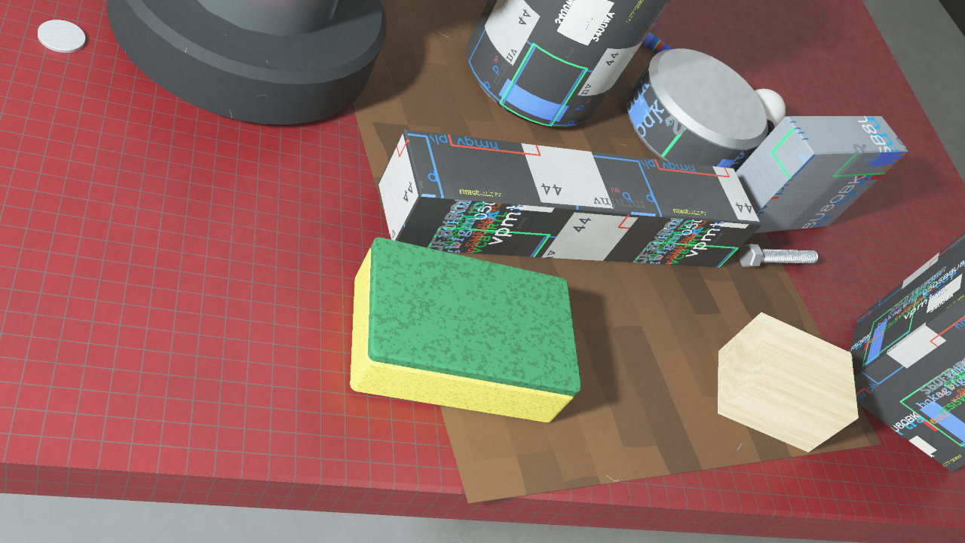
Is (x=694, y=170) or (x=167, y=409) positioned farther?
(x=694, y=170)

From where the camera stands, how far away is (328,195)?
436mm

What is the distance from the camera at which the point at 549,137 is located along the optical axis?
0.53 metres

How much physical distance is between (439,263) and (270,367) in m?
0.08

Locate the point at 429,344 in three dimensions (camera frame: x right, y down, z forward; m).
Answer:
(-0.021, 0.029, 0.367)

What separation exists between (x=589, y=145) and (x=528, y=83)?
0.196 ft

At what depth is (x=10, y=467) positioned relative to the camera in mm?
313

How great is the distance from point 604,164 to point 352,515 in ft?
2.85

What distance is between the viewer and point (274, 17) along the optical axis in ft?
1.40

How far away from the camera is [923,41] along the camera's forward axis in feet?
9.58

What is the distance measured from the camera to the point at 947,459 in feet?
1.61

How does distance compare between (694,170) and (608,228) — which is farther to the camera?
(694,170)

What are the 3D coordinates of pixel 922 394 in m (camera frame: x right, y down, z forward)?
(0.227, 0.064, 0.474)

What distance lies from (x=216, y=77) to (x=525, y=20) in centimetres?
16.4

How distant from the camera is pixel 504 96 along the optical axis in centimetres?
51.5

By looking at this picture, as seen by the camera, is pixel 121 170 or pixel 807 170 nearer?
pixel 121 170

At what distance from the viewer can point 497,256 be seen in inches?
17.94
